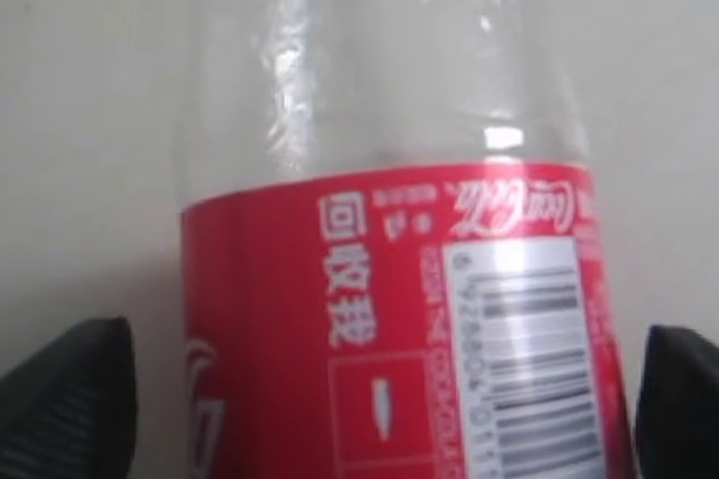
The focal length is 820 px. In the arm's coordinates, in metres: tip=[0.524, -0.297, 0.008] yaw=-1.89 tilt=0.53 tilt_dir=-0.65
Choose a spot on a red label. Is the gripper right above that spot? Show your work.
Red label: at (395, 370)
Where the gripper would land: (401, 382)
Offset right in the image ≈ -0.007 m
Offset up in the image ≈ 0.004 m
Image right, in the arm's axes = (cos(yaw), sin(yaw)) = (cos(-1.89), sin(-1.89)) = (-0.314, -0.949)
Image up, in the arm's axes = (-sin(yaw), cos(yaw)) = (0.949, -0.314)
Move = offset right × image right + offset up × image up = -0.007 × (-0.314, -0.949) + 0.004 × (0.949, -0.314) = (0.006, 0.005) m
New position = tip + move = (0.524, -0.297) + (0.006, 0.005) = (0.530, -0.292) m
Length of the move = √(0.006² + 0.005²) = 0.008 m
Lined up (within 0.02 m)? 0.008 < 0.02, so yes
